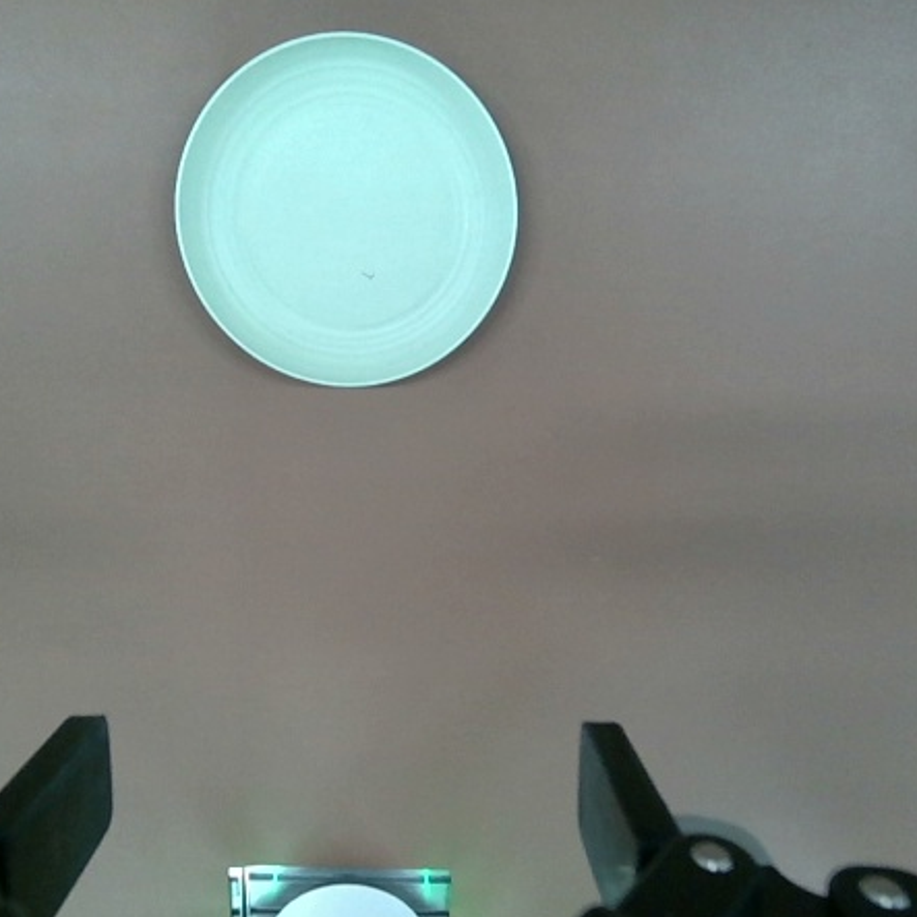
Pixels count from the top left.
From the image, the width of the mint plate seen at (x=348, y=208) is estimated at 22.8cm.
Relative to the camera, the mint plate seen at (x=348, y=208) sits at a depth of 54.8cm.
